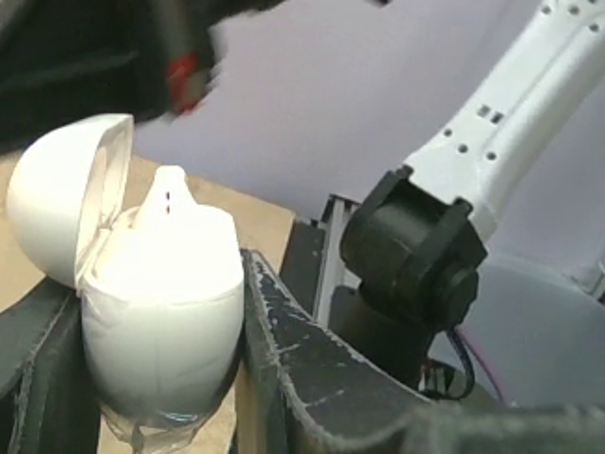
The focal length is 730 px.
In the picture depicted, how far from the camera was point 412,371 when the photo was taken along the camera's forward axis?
533mm

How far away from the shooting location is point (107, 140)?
0.12 m

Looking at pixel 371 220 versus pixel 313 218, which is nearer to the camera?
pixel 371 220

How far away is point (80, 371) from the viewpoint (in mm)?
102

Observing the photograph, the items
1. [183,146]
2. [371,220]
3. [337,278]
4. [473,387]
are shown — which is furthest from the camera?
[183,146]

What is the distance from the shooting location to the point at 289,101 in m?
0.78

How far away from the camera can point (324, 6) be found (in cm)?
73.5

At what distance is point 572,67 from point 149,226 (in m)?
0.42

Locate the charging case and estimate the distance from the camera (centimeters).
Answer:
(159, 294), 10.1 centimeters

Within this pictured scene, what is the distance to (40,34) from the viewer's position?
22.9 cm

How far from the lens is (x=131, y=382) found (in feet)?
0.34

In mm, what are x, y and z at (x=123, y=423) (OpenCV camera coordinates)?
(-27, 29, 109)

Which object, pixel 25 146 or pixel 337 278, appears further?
pixel 337 278

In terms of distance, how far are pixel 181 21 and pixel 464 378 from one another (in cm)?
44.0

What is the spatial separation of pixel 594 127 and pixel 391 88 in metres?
0.20

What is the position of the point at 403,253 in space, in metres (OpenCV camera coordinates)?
(0.062, 0.016, 0.475)

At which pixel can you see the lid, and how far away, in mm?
(60,207), 102 mm

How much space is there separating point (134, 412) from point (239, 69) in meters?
0.70

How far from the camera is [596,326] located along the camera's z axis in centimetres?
75.1
